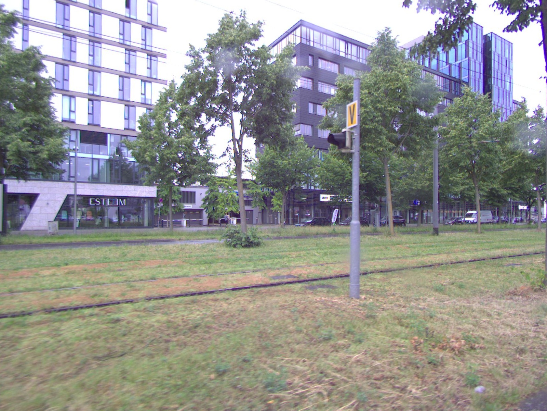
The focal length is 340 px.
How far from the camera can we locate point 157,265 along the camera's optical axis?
8.00 m

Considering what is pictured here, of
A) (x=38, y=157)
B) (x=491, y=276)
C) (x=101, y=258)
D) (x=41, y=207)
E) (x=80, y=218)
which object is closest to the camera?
(x=491, y=276)

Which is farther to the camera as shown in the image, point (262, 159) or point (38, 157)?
point (262, 159)

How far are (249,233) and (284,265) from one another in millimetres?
6489

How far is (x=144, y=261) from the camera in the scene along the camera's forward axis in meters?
8.63

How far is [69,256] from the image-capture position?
30.2ft

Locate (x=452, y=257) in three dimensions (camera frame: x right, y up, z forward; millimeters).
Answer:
(5212, -1466, 9994)

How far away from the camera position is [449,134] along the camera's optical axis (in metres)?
24.1

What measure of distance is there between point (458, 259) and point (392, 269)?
3034 millimetres

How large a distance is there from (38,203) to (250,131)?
88.4 feet

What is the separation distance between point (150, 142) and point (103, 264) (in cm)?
1780

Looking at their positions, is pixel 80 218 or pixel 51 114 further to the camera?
pixel 80 218

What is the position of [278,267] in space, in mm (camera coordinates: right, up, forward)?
(102, -1397, 7909)

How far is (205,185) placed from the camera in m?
51.6

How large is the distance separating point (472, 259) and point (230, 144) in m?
9.78

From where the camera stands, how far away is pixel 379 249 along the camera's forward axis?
12.1m

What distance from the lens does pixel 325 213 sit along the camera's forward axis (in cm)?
5134

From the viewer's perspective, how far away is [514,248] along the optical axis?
42.3ft

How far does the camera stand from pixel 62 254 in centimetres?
989

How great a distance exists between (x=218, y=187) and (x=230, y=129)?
128 feet

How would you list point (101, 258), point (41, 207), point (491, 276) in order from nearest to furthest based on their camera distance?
point (491, 276), point (101, 258), point (41, 207)

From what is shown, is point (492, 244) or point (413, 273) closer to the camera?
point (413, 273)

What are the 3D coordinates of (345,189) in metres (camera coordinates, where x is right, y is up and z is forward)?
(6.90, 1.50, 32.73)
